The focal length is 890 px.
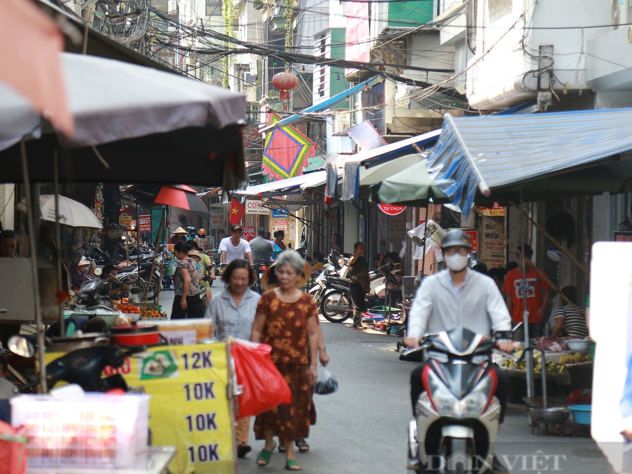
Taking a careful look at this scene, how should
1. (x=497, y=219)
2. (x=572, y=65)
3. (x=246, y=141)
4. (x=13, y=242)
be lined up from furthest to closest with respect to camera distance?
(x=246, y=141)
(x=497, y=219)
(x=572, y=65)
(x=13, y=242)

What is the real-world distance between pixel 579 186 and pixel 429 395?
4.77m

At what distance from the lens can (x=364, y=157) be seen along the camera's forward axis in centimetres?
1557

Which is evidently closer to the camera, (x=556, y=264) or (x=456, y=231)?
(x=456, y=231)

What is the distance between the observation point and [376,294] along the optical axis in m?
19.1

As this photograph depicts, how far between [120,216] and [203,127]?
24.4 metres

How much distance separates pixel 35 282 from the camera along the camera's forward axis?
194 inches

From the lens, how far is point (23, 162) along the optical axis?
15.6ft

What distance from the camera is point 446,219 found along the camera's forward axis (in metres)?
18.1

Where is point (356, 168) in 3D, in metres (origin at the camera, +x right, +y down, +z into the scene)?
(0.67, -1.13, 14.73)

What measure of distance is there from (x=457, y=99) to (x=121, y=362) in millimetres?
17406

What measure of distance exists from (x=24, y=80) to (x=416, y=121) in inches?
831

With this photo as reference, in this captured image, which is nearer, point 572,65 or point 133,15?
point 572,65

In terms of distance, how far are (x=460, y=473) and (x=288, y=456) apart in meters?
1.90

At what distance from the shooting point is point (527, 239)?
55.1ft

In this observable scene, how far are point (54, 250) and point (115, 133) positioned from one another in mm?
8189

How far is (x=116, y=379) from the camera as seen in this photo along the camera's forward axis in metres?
4.93

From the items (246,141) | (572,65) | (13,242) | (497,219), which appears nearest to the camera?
(13,242)

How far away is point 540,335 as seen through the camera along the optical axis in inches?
495

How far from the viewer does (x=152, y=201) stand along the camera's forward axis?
61.1ft

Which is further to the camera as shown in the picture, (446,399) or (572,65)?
(572,65)

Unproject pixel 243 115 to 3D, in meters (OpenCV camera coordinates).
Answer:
(-0.39, -0.65, 4.79)

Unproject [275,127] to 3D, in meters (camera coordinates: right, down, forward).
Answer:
(-1.36, -3.72, 30.17)
